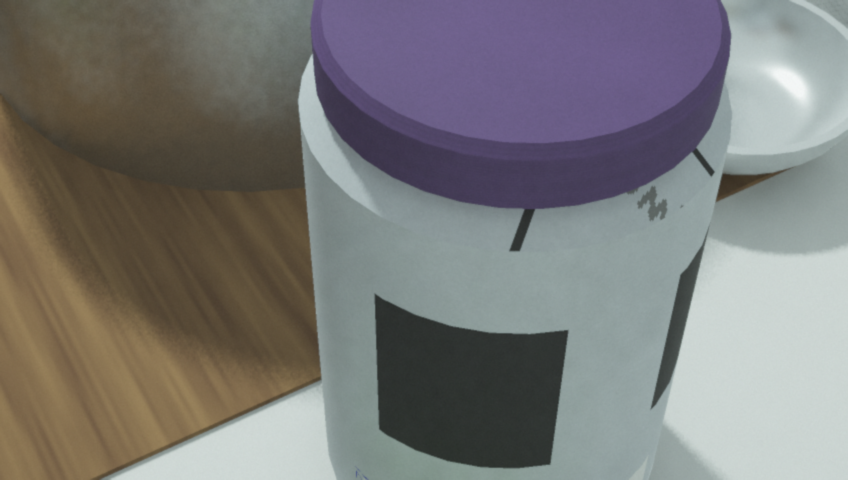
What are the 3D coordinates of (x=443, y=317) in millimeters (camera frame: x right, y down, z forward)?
(4, 14, 236)

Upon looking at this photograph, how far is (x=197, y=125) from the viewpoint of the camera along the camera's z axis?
14.65 inches

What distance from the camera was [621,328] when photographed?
0.243 m

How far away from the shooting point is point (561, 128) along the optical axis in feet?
0.694

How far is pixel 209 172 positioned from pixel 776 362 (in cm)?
17.1

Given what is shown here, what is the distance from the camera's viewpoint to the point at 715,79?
0.730ft

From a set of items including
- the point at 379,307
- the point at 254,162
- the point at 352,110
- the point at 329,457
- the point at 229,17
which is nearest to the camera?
the point at 352,110

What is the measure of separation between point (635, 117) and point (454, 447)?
8.5 centimetres

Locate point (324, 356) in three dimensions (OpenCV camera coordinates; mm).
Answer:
(-22, 25, 284)

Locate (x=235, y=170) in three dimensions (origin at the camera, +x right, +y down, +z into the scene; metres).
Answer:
(-0.056, -0.021, 0.385)

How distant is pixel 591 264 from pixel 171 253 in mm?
180

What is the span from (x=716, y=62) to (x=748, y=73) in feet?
0.688

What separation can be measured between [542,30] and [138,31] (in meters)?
0.156

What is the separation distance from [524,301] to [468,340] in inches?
0.61

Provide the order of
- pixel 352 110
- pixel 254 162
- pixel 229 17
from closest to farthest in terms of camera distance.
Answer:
pixel 352 110 → pixel 229 17 → pixel 254 162

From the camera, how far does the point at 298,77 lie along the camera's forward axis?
1.183 ft

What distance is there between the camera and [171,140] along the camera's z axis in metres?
0.378

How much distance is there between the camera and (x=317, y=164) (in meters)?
0.236

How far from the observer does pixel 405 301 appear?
23.8 cm

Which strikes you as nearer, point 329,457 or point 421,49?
point 421,49

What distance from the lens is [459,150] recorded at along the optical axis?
21.0 cm

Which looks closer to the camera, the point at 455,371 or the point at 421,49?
the point at 421,49

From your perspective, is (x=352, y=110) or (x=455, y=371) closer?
(x=352, y=110)
